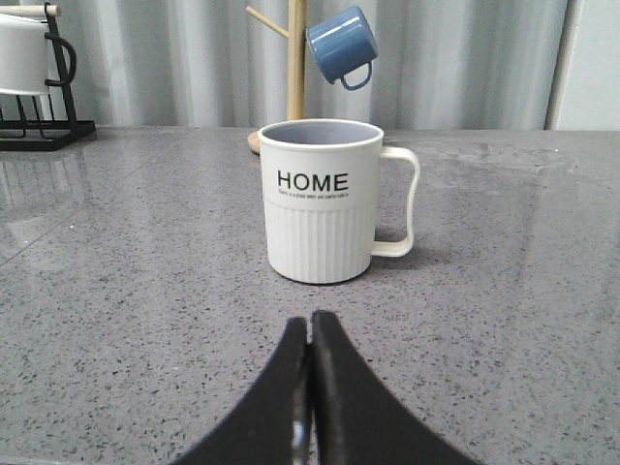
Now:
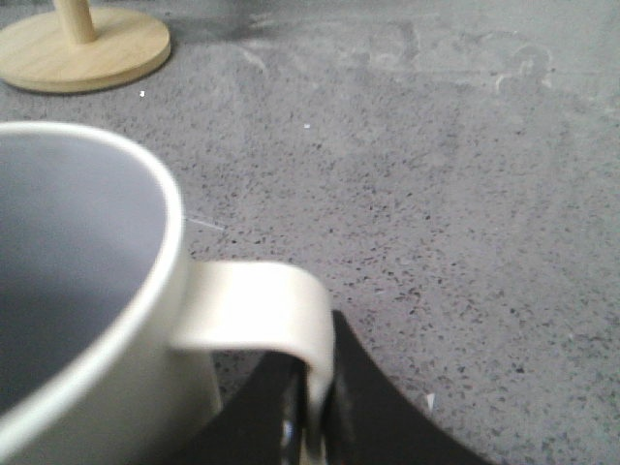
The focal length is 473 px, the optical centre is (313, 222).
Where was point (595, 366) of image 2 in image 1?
[560, 251]
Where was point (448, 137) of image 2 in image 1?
[502, 186]
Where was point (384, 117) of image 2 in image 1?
[465, 177]
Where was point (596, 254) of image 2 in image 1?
[575, 225]
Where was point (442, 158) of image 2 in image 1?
[497, 192]
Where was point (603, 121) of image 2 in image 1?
[600, 186]
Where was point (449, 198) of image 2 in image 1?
[498, 204]
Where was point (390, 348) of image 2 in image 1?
[462, 239]
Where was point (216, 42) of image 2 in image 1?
hidden
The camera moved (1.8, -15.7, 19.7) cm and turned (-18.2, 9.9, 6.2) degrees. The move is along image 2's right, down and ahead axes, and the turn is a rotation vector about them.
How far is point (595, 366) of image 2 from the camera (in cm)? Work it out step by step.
Match in image 1: (560, 251)
Lens distortion: small
Corrected for the turn = (560, 251) rotated by (18.2, -9.9, -6.2) degrees = (464, 79)
Parallax in y = 79 - 366 = -287 px
Pixels from centre = 79 - 222 = -143 px
Depth = (focal length × move down - pixels from centre × move ahead) / parallax = (473 × (-15.7) - (-143) × 19.7) / (-287) = (-7426.1 - (-2817.1)) / (-287) = -4609 / (-287) = 16.1 cm
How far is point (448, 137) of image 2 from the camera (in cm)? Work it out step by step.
Match in image 1: (502, 186)
Lens distortion: small
Corrected for the turn = (502, 186) rotated by (18.2, -9.9, -6.2) degrees = (410, 15)
Parallax in y = 15 - 137 = -122 px
Pixels from centre = 15 - 222 = -207 px
Depth = (focal length × move down - pixels from centre × move ahead) / parallax = (473 × (-15.7) - (-207) × 19.7) / (-122) = (-7426.1 - (-4077.9)) / (-122) = -3348.2 / (-122) = 27.4 cm
